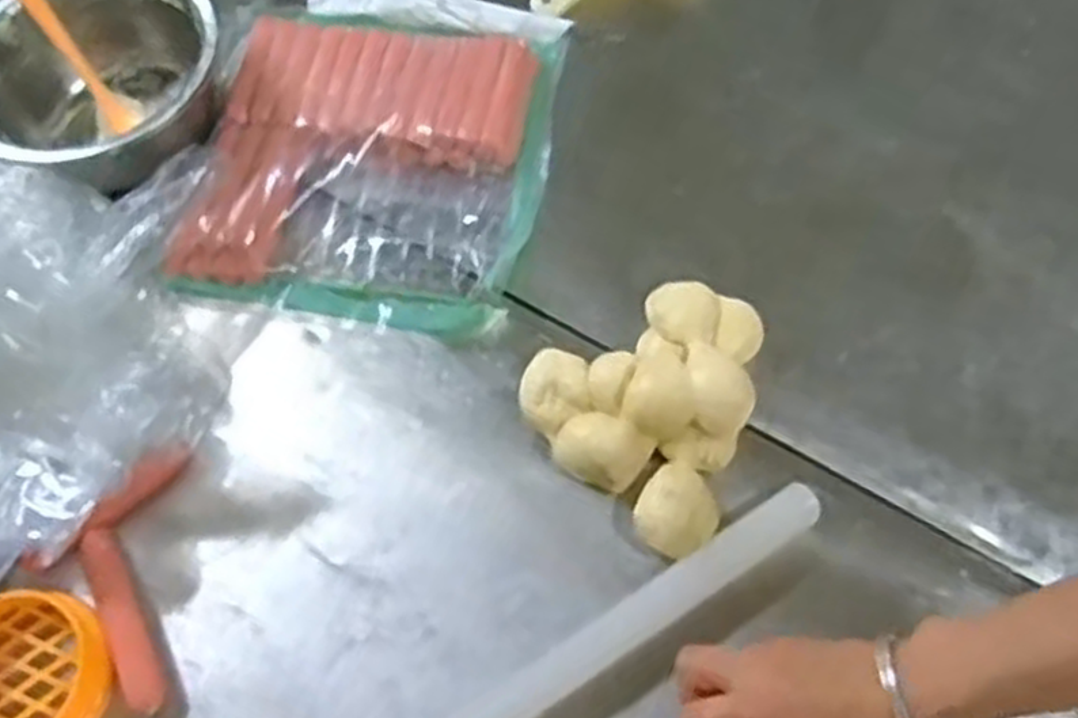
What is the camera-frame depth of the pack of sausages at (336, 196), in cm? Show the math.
Edges: (210, 145), (541, 199)
Actual size across the line of sight ~ 26.1 cm
Apparent size = sqrt((541 - 210)**2 + (199 - 145)**2) = 335 px
Focal length ~ 980 px
Distance from the camera = focal length * actual size / apparent size = 980 * 26.1 / 335 = 76.4 cm
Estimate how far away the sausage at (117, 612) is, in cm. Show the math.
Edges: (96, 528), (153, 717)
Actual size across the line of sight ~ 11.9 cm
Apparent size = sqrt((153 - 96)**2 + (717 - 528)**2) = 197 px
Distance from the camera = focal length * actual size / apparent size = 980 * 11.9 / 197 = 59.2 cm
